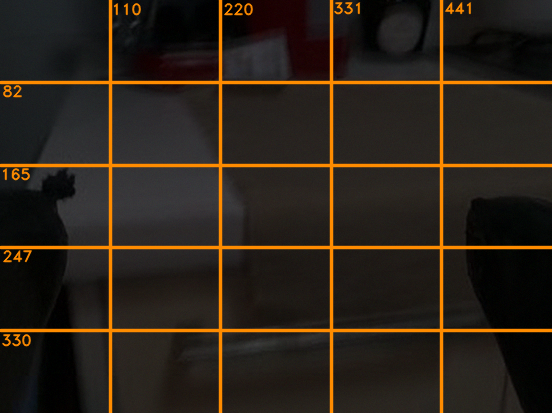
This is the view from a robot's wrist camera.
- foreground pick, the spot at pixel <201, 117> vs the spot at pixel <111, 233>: The spot at pixel <111, 233>
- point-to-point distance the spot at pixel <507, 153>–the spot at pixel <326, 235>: 16.9 centimeters
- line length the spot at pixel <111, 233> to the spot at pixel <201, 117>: 23.2 centimeters
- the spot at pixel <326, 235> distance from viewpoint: 38.9 centimeters
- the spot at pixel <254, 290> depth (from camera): 40.0 centimeters
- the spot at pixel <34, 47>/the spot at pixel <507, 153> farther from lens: The spot at pixel <34, 47>
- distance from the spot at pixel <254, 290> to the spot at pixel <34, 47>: 60.8 centimeters
